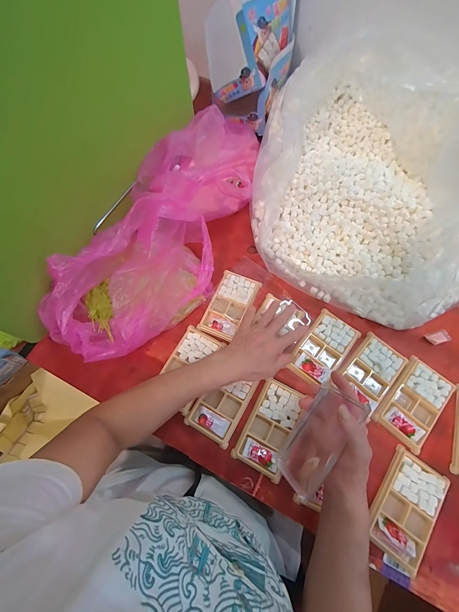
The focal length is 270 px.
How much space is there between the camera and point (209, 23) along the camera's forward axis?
1.874ft

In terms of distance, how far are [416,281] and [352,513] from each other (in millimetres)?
396

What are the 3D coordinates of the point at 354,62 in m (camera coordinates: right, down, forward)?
(0.287, -0.558, 0.614)

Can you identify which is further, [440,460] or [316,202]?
[316,202]

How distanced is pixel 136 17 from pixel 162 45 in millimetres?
65

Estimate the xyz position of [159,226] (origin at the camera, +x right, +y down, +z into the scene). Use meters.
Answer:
(-0.114, -0.129, 0.435)

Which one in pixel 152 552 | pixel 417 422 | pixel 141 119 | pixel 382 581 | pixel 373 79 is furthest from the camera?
pixel 382 581

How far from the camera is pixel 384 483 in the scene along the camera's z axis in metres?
0.403

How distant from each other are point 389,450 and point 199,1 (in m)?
0.980

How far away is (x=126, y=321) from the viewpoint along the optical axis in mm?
448

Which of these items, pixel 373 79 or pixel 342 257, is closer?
pixel 342 257

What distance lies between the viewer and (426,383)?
1.478ft

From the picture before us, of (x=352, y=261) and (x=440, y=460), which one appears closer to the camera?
(x=440, y=460)

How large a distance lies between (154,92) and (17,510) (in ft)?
2.166

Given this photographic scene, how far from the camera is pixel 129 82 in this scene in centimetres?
48.0

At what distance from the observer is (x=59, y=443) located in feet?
1.033

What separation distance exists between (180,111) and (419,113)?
532 millimetres

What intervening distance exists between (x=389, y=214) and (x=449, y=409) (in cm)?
36.6

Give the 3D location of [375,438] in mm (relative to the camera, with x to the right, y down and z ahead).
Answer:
(235, 213, 432)

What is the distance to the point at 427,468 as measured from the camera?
40.5cm

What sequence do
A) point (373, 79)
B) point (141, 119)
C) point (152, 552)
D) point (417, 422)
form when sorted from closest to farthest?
point (152, 552) → point (417, 422) → point (141, 119) → point (373, 79)

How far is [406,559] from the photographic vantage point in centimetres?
36.5

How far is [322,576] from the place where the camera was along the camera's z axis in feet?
1.037
